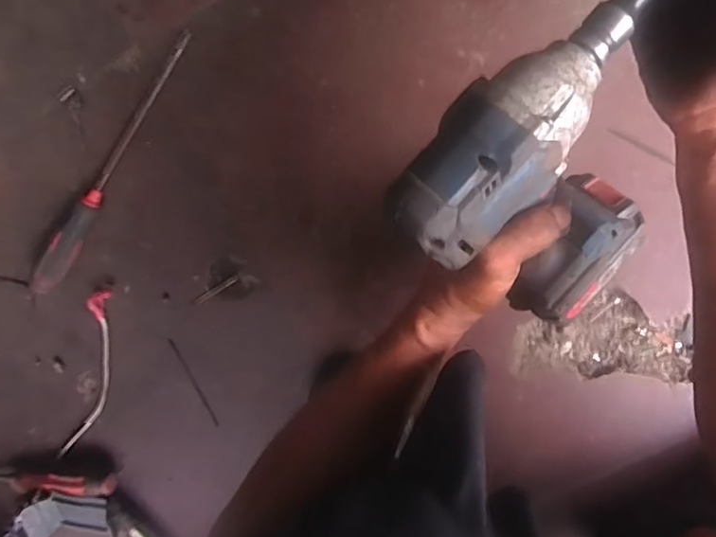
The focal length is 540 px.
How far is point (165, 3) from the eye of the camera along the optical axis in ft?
1.794

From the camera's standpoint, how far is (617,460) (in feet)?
1.760

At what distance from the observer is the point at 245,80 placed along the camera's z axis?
55.2 centimetres

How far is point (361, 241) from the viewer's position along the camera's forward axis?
55.0 centimetres

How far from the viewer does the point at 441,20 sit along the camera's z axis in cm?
50.0

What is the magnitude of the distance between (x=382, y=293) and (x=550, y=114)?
324 mm

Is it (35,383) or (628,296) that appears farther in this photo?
(35,383)

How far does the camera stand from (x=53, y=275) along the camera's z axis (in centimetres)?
60.5

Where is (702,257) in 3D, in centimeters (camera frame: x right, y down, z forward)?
(17.6, -0.6, 26.7)

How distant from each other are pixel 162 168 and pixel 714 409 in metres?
0.524

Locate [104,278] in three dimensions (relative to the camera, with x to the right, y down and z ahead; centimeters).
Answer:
(-27.4, 1.0, 61.0)

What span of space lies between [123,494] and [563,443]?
49.5cm

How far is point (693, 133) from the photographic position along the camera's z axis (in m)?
0.258

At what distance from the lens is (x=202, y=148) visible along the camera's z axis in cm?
57.1

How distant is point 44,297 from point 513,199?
0.549 metres

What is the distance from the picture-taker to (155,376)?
630 millimetres

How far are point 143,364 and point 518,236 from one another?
1.566 feet

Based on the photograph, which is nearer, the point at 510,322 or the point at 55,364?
the point at 510,322

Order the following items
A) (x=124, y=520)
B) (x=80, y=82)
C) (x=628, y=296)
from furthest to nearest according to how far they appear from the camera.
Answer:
(x=124, y=520) → (x=80, y=82) → (x=628, y=296)

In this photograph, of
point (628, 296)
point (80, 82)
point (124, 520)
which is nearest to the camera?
point (628, 296)

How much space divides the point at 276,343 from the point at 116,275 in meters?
0.189

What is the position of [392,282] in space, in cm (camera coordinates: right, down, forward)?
(3.6, 1.4, 55.2)
